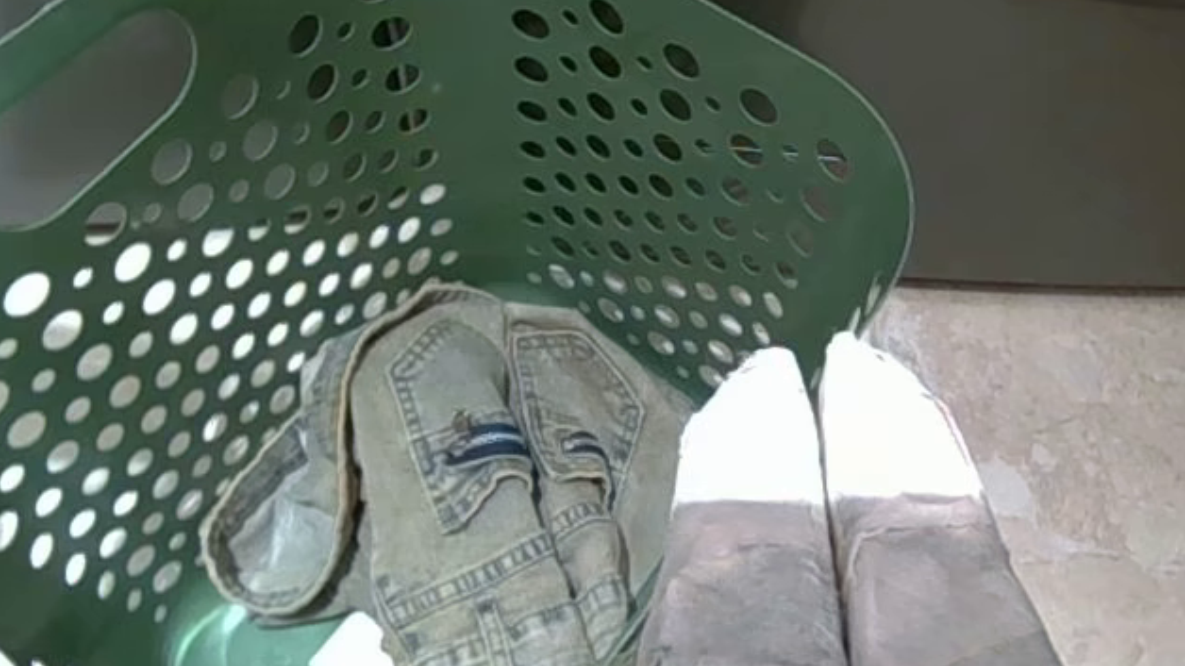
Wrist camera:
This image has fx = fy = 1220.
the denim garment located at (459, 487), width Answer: 19.9 cm.
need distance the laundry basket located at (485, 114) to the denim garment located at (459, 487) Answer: 18.8 cm.
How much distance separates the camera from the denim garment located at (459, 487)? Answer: 62.2 cm.
